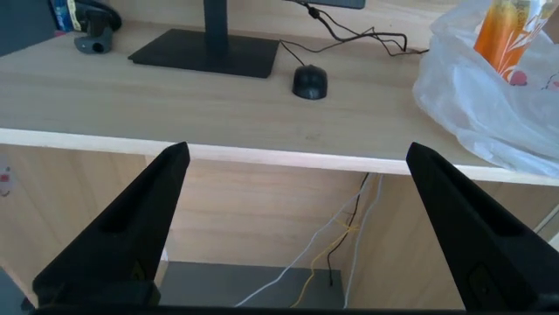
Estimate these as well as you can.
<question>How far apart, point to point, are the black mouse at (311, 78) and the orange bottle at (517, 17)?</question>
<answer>Looks like 0.257m.</answer>
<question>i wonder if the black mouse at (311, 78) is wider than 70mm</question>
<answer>No</answer>
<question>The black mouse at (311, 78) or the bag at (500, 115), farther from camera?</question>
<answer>The black mouse sits farther back.</answer>
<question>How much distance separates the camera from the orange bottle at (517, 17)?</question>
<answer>Approximately 0.339m.</answer>
